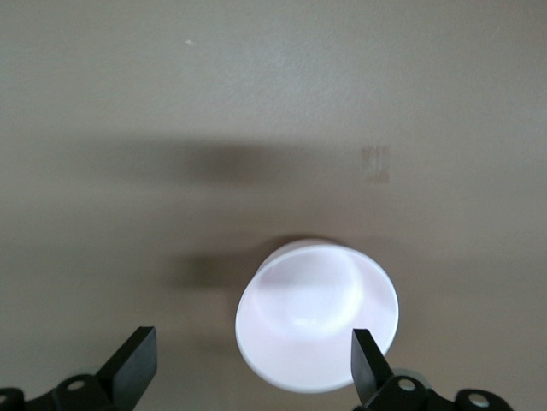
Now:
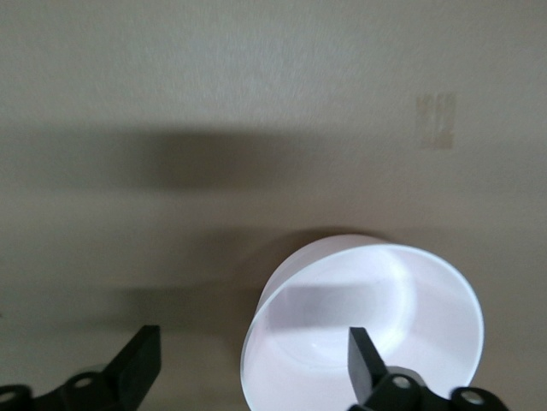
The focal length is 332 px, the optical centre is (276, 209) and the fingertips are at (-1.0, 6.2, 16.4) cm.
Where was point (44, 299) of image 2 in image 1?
[111, 263]
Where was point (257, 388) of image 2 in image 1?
[247, 336]
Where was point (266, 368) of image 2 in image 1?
[254, 326]
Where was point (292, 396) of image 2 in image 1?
[272, 348]
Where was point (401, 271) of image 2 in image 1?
[351, 268]
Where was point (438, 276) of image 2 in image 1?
[374, 277]
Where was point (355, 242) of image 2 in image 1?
[323, 243]
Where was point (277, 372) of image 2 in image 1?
[262, 331]
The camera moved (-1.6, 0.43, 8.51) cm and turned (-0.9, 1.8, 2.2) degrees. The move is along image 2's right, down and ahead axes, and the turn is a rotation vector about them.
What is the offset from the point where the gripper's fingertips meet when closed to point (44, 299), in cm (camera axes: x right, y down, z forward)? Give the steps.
In image 1: (111, 263)
Lens distortion: small
With the camera's turn undone = (111, 263) rotated by (0.9, -1.8, -2.2) degrees = (100, 265)
Disparity in x = 100 - 44 = 56 px
Pixels from centre = 100 - 276 = -176 px
Depth = (focal length * move right - pixels from centre * move ahead) / disparity = (332 * (-1.6) - (-176) * 8.51) / 56 = (-531.2 - (-1497.76)) / 56 = 966.56 / 56 = 17.3 cm
Right of the camera = (x - centre x) * depth / focal length = (44 - 276) * 17.3 / 332 = -12.1 cm
Down from the camera = (y - centre y) * depth / focal length = (299 - 209) * 17.3 / 332 = 4.7 cm
From the fingertips = (right, down, depth) - fingertips = (-12.1, 4.7, 17.3) - (-1.0, 6.2, 16.4) = (-11.1, -1.5, 0.9) cm
Would the fingertips close on that exact spot? no
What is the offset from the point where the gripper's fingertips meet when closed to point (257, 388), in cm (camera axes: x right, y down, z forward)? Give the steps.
In image 1: (247, 336)
Lens distortion: small
With the camera's turn undone = (247, 336) rotated by (0.9, -1.8, -2.2) degrees = (241, 332)
Disparity in y = 332 - 388 = -56 px
Pixels from centre = 332 - 209 = 123 px
Depth = (focal length * move down - pixels from centre * move ahead) / disparity = (332 * 0.43 - 123 * 8.51) / (-56) = (142.76 - 1046.73) / (-56) = -903.97 / (-56) = 16.1 cm
Right of the camera = (x - centre x) * depth / focal length = (257 - 276) * 16.1 / 332 = -0.9 cm
Down from the camera = (y - centre y) * depth / focal length = (388 - 209) * 16.1 / 332 = 8.7 cm
From the fingertips = (right, down, depth) - fingertips = (-0.9, 8.7, 16.1) - (-1.0, 6.2, 16.4) = (0.1, 2.5, -0.3) cm
Would the fingertips close on that exact spot? no
